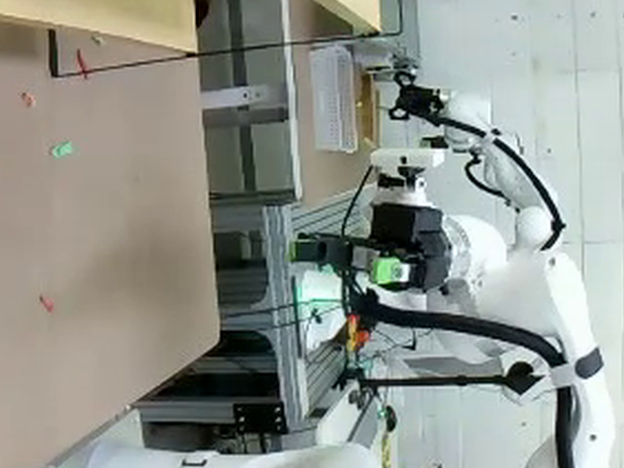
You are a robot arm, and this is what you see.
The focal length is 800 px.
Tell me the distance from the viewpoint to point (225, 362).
roughly 106.7 inches

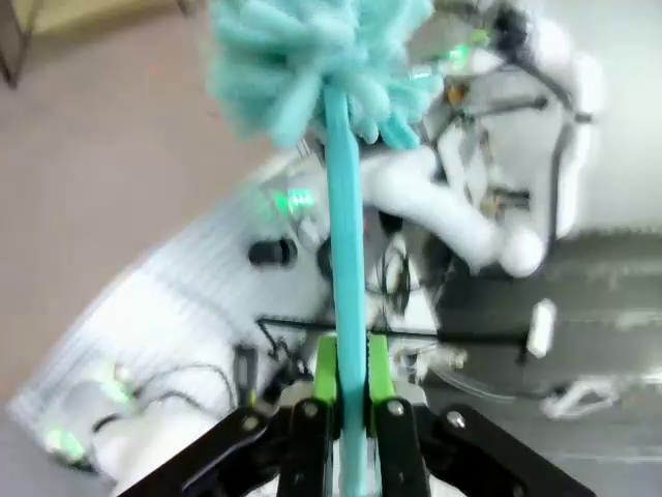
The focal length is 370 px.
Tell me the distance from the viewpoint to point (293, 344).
roughly 41.1 inches

